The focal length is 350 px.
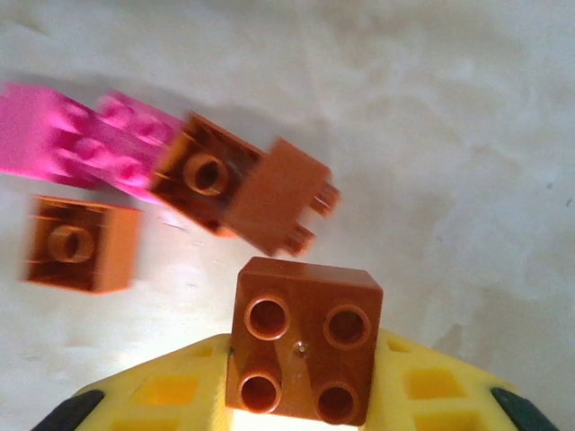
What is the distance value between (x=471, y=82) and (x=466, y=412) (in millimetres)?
115

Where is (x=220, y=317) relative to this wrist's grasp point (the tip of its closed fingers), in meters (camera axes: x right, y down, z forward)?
(-0.027, 0.003, 0.043)

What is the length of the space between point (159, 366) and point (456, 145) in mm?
119

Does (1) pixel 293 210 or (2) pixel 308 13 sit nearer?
(1) pixel 293 210

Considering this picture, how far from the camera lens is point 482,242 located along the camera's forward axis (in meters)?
0.124

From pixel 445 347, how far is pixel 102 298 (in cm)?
13.4

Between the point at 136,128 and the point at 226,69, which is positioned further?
the point at 226,69

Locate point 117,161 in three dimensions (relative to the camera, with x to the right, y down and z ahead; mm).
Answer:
(-60, -20, 123)

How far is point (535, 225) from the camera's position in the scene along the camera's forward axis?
0.122m

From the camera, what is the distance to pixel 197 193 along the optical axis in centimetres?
12.1

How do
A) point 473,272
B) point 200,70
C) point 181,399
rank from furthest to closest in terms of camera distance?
1. point 200,70
2. point 473,272
3. point 181,399

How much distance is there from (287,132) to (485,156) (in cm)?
7.3

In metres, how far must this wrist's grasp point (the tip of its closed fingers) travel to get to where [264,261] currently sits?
0.026

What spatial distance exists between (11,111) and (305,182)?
105mm

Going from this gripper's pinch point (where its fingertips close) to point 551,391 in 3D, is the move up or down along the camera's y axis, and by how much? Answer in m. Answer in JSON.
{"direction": "down", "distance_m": 0.023}

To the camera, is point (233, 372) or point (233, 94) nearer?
point (233, 372)

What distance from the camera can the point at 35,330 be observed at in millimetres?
148

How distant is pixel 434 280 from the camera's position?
12.6 cm

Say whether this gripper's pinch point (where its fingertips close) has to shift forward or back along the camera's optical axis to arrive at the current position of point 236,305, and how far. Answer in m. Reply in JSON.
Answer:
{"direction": "back", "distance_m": 0.017}

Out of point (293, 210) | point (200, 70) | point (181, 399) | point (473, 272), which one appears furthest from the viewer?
point (200, 70)

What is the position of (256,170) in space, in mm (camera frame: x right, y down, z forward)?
(-9, -15, 106)

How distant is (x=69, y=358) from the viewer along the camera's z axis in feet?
0.476

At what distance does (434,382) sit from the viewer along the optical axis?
67 millimetres

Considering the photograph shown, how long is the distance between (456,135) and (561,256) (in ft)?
0.180

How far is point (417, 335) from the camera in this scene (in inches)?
4.95

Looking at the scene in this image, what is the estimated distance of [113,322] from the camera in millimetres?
143

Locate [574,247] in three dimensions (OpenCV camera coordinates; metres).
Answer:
(0.098, 0.010, 0.120)
